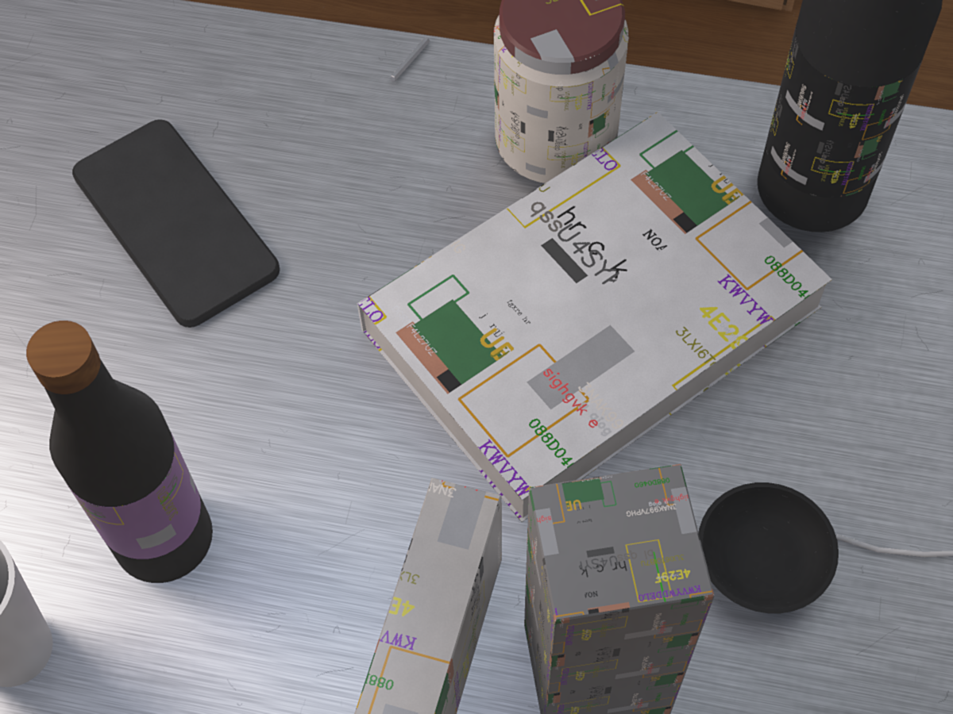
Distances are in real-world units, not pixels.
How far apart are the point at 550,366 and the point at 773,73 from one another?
1.191 m

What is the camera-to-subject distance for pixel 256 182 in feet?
3.263

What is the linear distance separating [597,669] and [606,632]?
0.184 ft

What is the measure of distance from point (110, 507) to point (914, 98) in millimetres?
1465

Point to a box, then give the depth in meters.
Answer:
(613, 592), 0.639 meters

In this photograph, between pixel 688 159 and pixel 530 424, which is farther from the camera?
pixel 688 159

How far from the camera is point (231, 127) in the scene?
101.8 cm

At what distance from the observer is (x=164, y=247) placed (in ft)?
3.150

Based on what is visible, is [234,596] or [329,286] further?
[329,286]

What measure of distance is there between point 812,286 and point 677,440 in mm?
129

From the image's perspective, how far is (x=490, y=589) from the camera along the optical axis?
2.735 feet

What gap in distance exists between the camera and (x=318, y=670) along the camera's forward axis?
2.719 ft

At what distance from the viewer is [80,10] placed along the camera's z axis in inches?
42.23

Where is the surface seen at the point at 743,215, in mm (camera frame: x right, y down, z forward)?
(172, -91, 933)

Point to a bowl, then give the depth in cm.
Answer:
[769, 547], 85.6 cm

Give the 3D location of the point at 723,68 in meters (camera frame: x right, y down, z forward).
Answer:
(0.334, -0.389, 1.957)

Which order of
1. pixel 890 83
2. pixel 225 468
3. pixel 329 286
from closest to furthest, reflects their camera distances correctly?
pixel 890 83 < pixel 225 468 < pixel 329 286

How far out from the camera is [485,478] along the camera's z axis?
884mm

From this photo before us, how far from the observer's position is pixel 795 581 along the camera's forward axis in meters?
0.845
